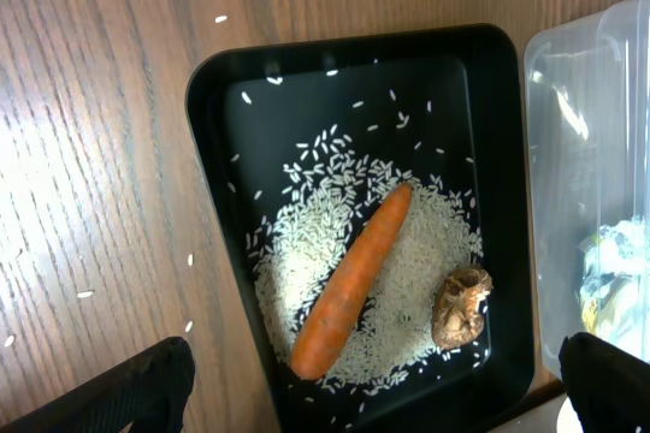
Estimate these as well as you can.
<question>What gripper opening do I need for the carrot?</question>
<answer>2.3 cm</answer>
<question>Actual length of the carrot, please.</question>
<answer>13.3 cm</answer>
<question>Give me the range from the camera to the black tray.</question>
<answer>25.8 cm</answer>
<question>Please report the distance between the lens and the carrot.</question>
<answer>23.1 cm</answer>
